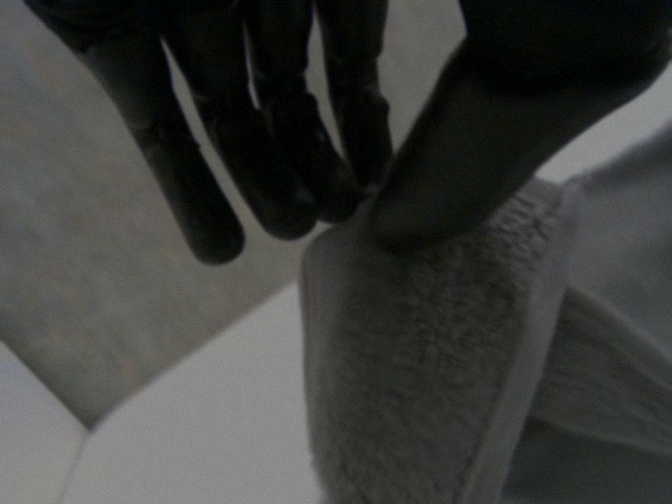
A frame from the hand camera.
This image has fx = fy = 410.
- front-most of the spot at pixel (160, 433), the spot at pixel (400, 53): The spot at pixel (160, 433)
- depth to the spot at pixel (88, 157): 58.4 centimeters
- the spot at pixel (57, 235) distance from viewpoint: 58.3 centimeters
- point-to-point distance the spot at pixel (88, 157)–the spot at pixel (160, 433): 39.2 centimeters
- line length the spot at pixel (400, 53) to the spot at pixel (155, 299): 59.2 centimeters
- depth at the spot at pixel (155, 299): 64.0 centimeters
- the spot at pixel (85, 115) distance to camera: 57.6 centimeters
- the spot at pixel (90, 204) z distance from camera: 59.2 centimeters
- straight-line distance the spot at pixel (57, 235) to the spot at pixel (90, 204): 6.3 centimeters
